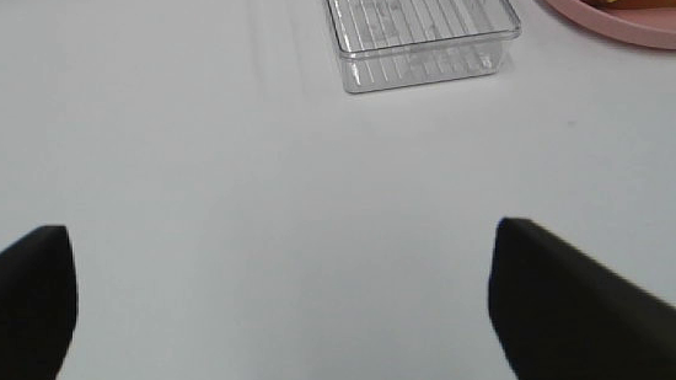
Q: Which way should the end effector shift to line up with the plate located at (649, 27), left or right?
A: Right, as far as I can tell.
